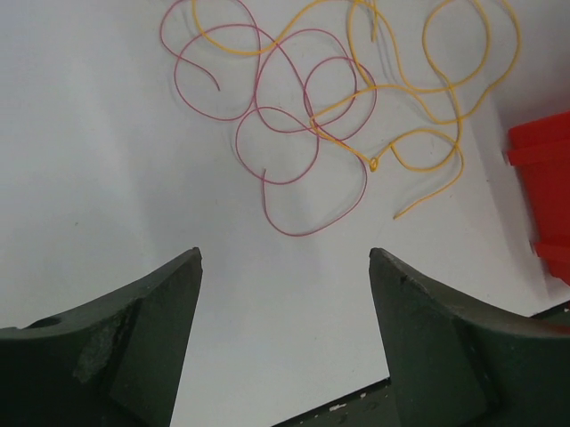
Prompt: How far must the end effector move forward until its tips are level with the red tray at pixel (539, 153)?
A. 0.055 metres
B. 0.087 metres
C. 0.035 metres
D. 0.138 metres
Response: D

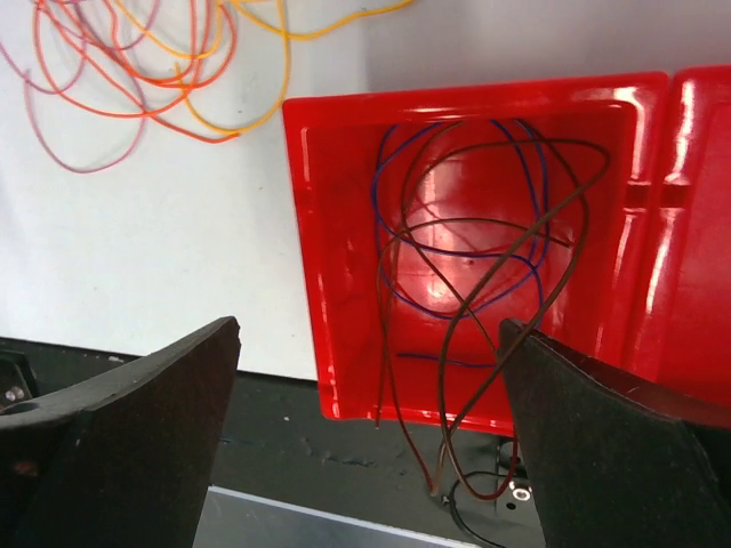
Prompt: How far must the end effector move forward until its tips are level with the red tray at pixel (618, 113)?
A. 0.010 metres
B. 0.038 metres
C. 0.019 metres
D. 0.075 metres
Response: B

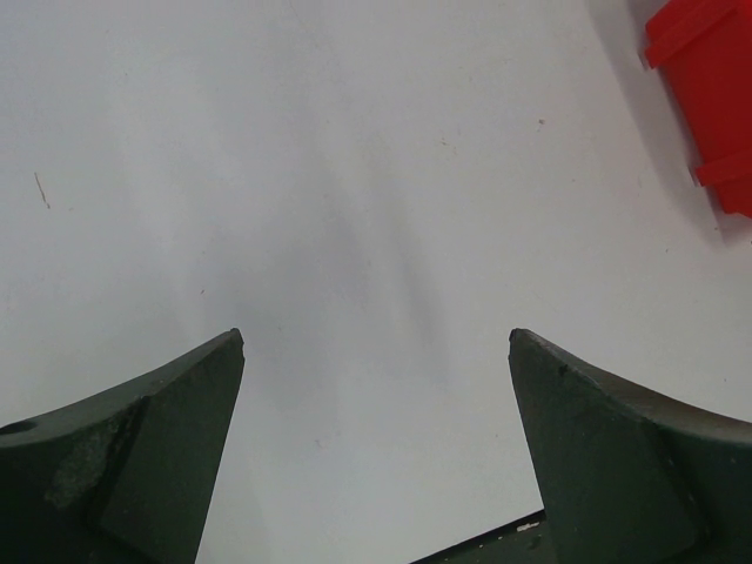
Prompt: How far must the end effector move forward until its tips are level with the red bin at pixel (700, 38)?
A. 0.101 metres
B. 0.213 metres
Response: B

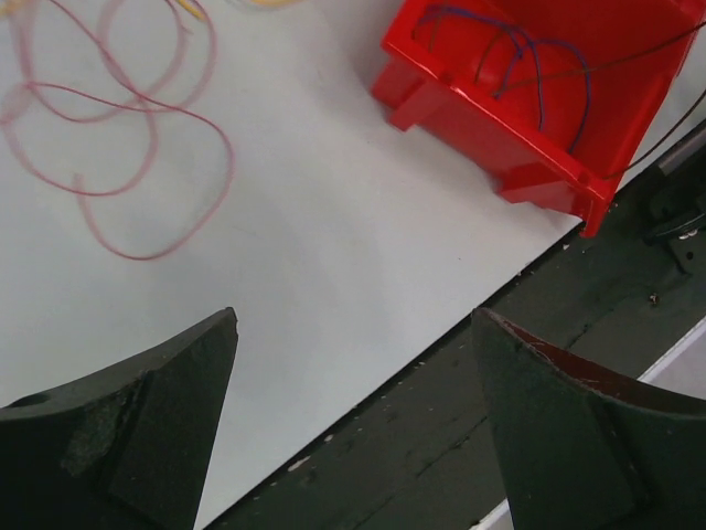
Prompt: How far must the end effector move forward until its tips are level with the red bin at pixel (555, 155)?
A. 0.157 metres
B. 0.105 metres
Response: B

